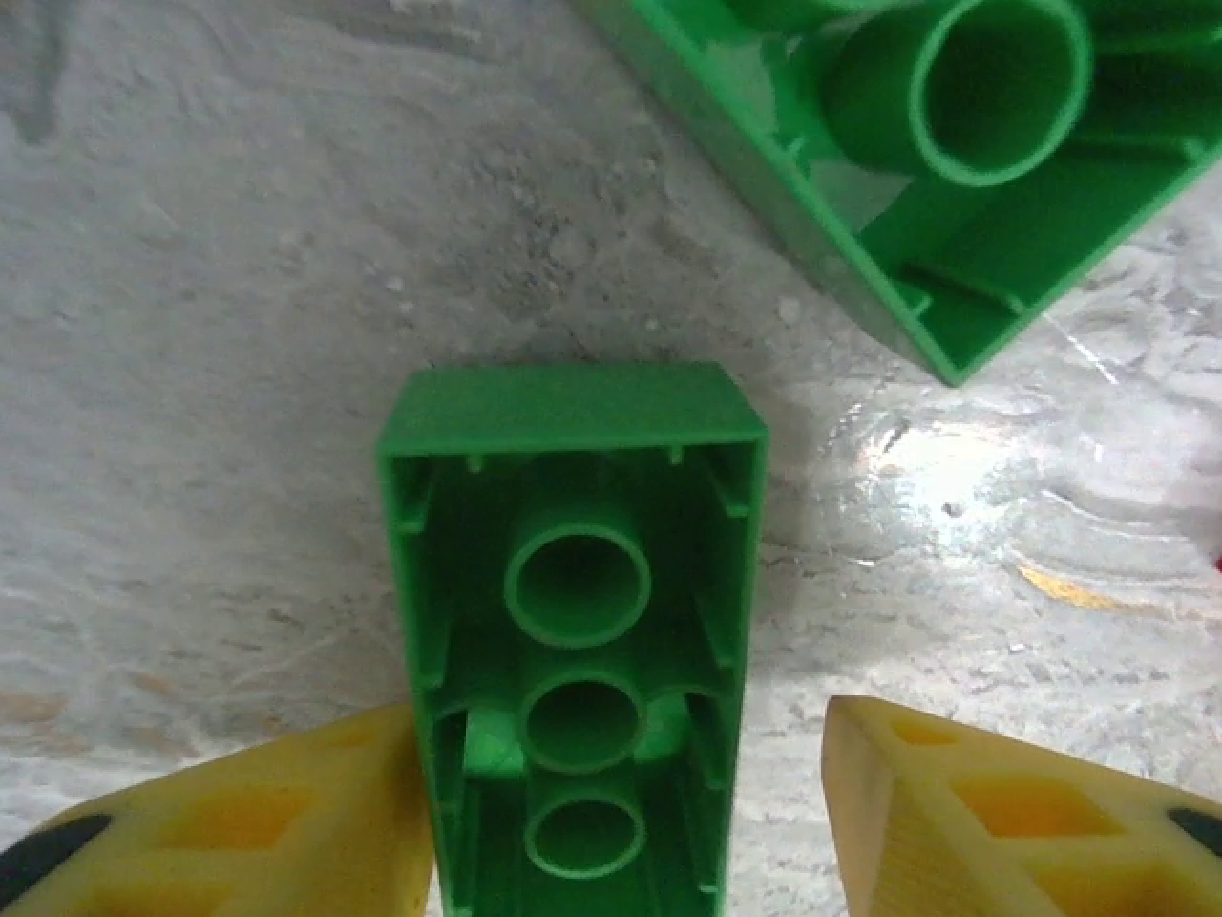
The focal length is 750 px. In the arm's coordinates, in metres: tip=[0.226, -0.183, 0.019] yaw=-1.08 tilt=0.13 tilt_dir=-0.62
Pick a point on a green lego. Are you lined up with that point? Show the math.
Green lego: pixel (573, 612)
Where the gripper would land: (630, 741)
Error right in the image ≈ -0.006 m
Error up in the image ≈ 0.027 m
Image right, in the arm's axes = (cos(yaw), sin(yaw)) = (cos(-1.08), sin(-1.08)) = (0.471, -0.882)
Image up, in the arm's axes = (-sin(yaw), cos(yaw)) = (0.882, 0.471)
Move = error right · image right + error up · image up = -0.006 · (0.471, -0.882) + 0.027 · (0.882, 0.471) = (0.021, 0.018) m
Target = tip + move = (0.226, -0.183) + (0.021, 0.018) = (0.247, -0.165) m
Distance to move = √(0.021² + 0.018²) = 0.028 m
Lined up (within 0.02 m)? 0.028 ≥ 0.02, so no
